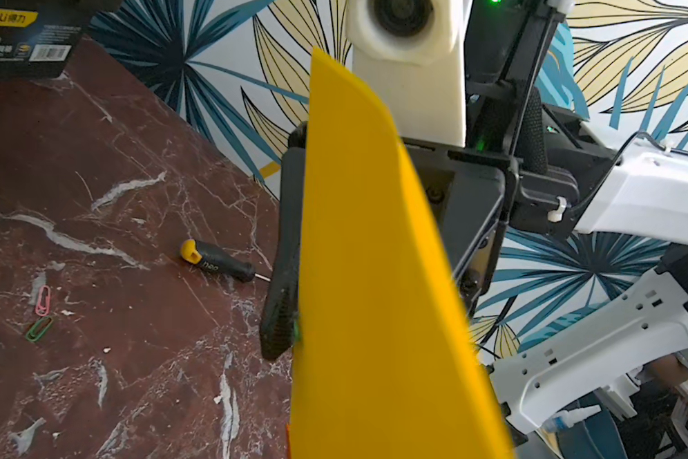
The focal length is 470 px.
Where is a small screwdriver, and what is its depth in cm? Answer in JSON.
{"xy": [199, 254], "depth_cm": 48.5}
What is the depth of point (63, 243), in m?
0.401
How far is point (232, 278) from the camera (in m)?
0.534
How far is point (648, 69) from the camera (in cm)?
61.2
